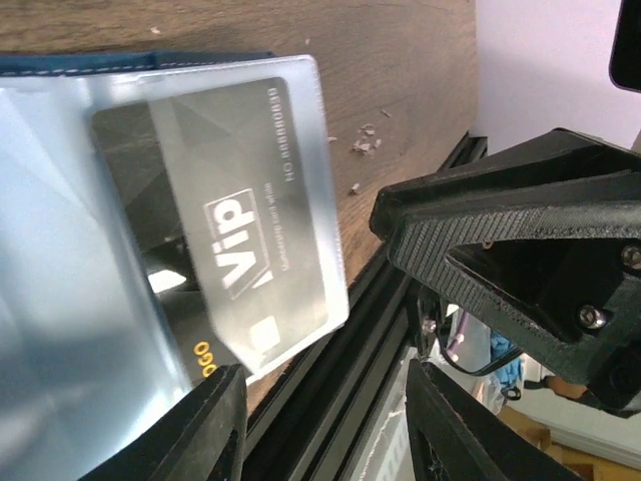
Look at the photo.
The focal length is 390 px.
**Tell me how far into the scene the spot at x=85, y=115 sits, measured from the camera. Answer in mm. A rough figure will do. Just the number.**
81

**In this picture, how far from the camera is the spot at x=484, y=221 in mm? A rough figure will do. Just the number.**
102

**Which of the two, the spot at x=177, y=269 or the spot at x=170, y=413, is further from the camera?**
spot at x=177, y=269

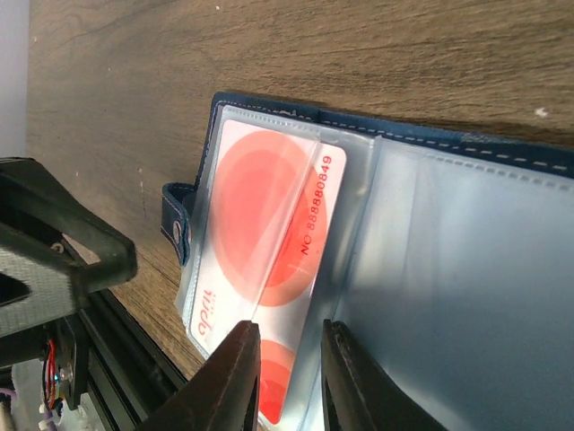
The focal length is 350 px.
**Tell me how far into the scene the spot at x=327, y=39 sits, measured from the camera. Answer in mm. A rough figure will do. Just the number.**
105

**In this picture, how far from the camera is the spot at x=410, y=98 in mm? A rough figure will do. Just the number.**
87

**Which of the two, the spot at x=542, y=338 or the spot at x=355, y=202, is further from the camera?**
spot at x=355, y=202

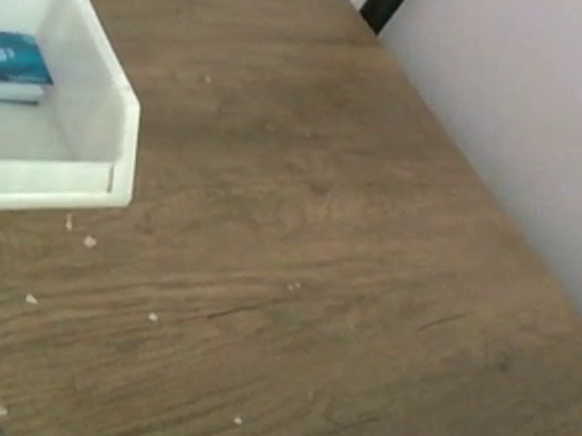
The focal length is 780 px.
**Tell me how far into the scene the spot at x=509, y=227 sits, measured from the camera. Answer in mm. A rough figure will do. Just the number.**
823

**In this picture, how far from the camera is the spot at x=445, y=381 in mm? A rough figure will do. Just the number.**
618

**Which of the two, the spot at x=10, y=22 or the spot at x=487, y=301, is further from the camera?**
spot at x=487, y=301

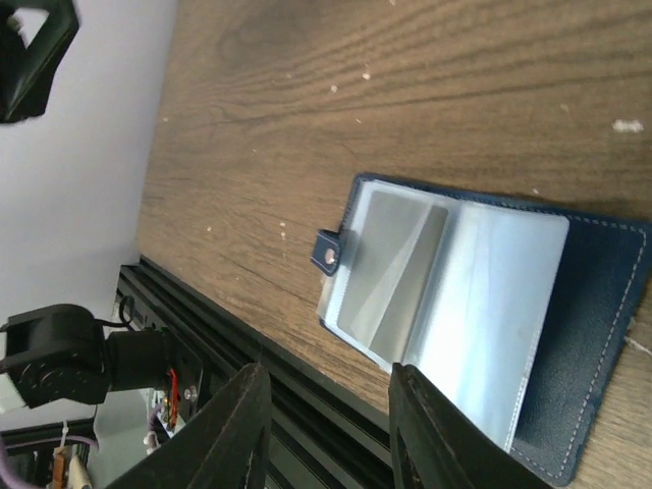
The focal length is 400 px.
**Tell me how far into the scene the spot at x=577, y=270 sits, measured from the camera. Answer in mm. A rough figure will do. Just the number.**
153

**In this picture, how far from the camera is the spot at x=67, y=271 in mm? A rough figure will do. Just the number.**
643

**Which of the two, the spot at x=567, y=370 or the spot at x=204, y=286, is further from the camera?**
spot at x=204, y=286

